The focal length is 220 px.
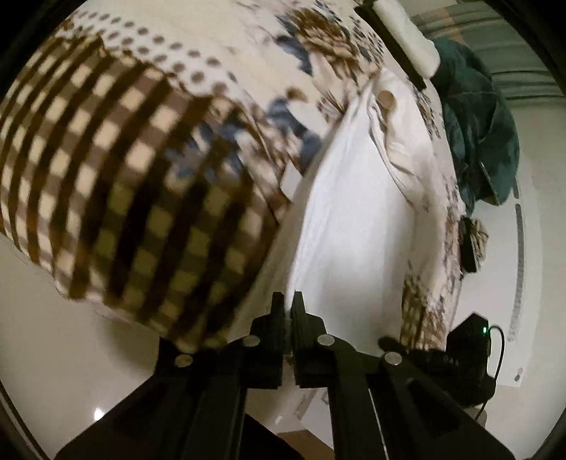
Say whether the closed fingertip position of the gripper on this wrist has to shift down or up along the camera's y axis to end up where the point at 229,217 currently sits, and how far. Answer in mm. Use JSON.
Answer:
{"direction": "up", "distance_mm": 50}

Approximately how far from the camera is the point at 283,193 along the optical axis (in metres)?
0.165

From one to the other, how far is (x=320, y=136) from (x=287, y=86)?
59 mm

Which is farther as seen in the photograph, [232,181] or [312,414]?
[312,414]

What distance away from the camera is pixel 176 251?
0.124 m

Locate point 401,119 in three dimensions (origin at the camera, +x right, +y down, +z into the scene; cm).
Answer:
(16.0, -16.7, 23.3)

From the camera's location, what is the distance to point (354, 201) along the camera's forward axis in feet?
0.686

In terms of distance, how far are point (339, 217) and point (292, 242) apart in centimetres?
6.5

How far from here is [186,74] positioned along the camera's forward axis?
0.113 meters

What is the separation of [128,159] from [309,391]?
41.07 inches

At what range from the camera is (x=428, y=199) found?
1.186ft

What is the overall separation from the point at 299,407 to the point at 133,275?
3.401 feet

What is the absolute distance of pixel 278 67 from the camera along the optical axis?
6.26 inches

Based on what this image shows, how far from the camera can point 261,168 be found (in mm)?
153

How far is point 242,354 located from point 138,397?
4.1cm

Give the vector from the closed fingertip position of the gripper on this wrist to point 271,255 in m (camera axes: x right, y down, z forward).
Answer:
(-0.010, -0.024, 0.028)

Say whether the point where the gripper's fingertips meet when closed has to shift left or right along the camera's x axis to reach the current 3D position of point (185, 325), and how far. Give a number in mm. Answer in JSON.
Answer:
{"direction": "left", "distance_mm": 72}

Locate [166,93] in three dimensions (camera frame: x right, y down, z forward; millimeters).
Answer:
(-83, -102, 107)

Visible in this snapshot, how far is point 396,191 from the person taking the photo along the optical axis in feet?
0.878

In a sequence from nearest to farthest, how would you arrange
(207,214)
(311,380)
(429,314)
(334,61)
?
1. (311,380)
2. (207,214)
3. (334,61)
4. (429,314)

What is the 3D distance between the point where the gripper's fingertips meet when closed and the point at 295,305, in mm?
22

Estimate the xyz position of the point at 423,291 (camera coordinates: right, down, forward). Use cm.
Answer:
(27.6, 10.2, 35.9)

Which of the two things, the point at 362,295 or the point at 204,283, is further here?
the point at 362,295

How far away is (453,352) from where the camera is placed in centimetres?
18.9

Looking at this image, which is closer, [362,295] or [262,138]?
[262,138]

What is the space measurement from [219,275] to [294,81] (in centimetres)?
18.9

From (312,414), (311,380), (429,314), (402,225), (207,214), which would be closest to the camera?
(311,380)
